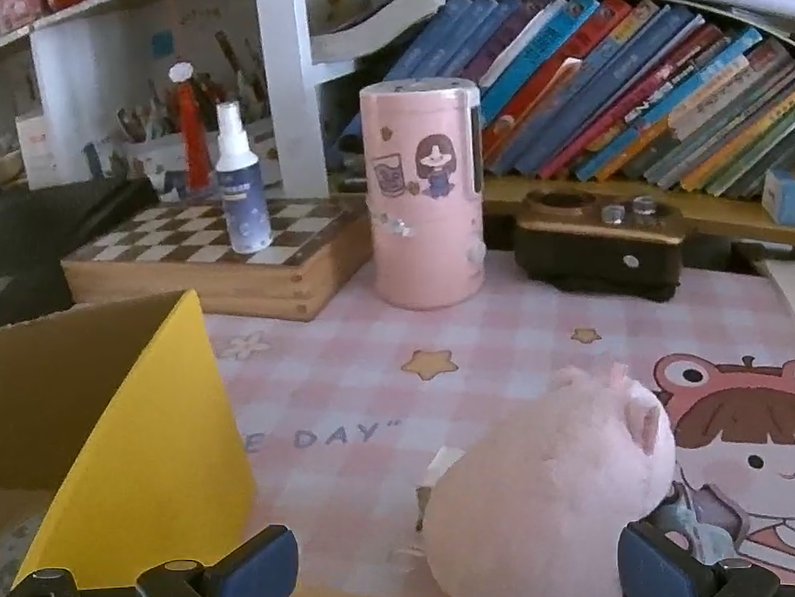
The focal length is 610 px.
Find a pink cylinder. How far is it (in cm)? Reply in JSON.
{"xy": [424, 202], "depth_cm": 40.0}
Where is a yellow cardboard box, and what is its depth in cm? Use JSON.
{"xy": [133, 443], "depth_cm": 18.3}
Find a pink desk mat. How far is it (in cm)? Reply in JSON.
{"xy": [337, 412], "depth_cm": 35.5}
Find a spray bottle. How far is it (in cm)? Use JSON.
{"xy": [242, 185], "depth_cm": 41.0}
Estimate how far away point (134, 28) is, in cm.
71.3
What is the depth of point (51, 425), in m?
0.271
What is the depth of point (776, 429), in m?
0.325
